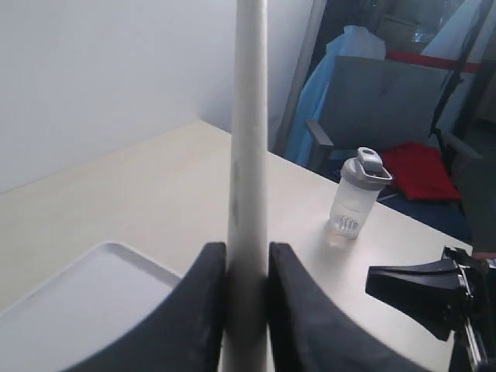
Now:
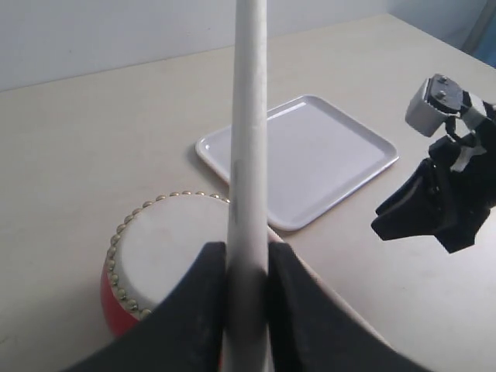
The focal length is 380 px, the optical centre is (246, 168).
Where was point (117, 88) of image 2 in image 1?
out of view
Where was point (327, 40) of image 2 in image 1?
[135, 164]
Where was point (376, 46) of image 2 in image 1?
[187, 162]
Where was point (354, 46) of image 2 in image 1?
[165, 166]
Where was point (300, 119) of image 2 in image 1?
[95, 280]
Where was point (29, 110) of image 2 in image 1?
out of view
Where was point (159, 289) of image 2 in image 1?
out of view
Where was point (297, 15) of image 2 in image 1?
[96, 143]
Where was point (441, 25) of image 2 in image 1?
hidden
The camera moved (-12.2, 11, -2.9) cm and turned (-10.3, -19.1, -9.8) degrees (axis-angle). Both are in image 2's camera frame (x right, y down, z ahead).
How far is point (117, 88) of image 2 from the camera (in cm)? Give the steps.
Same point in image 1: out of view, so can't triangulate
Depth by eye ≈ 61.3 cm
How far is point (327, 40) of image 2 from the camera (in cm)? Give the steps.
Same point in image 1: (135, 164)
Lens distortion: small
Without the rotation = (135, 164) rotated by (10.3, 19.1, 9.8) degrees = (272, 88)
Shift in x = 272 - 327 = -55 px
Pixels from centre = 272 - 246 = 26 px
Depth = (focal length * move right - pixels from centre * move ahead) / shift = (380 * (-12.2) - 26 * (-2.9)) / (-55) = (-4636 - (-75.4)) / (-55) = -4560.6 / (-55) = 82.9 cm
